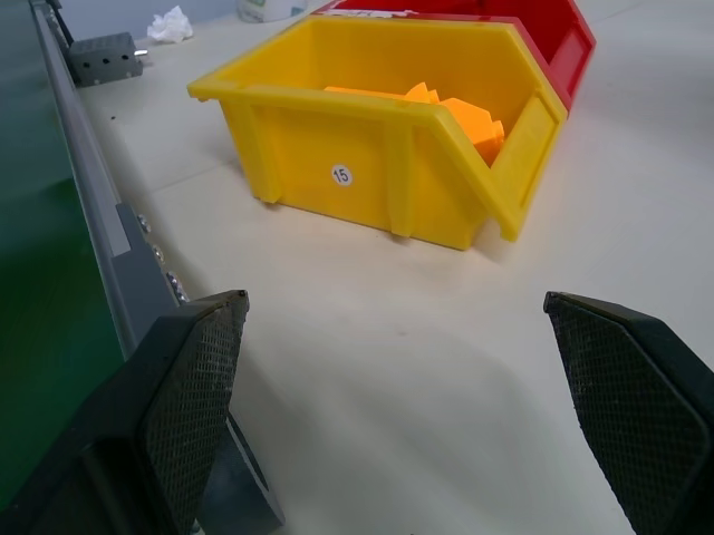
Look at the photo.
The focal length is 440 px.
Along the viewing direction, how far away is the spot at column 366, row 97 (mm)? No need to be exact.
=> The camera is 178 mm from the spot at column 366, row 97.
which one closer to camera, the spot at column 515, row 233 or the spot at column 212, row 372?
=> Going with the spot at column 212, row 372.
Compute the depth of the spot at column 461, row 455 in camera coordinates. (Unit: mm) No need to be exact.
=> It's about 140 mm away.
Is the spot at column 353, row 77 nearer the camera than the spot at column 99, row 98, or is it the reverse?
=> The spot at column 353, row 77 is in front.
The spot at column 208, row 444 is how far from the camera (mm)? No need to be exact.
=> 77 mm.
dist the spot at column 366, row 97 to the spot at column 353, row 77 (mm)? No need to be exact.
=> My estimate is 127 mm.
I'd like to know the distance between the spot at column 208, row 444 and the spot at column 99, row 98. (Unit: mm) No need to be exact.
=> Roughly 450 mm.
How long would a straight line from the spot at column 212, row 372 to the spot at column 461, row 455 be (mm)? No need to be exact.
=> approx 92 mm
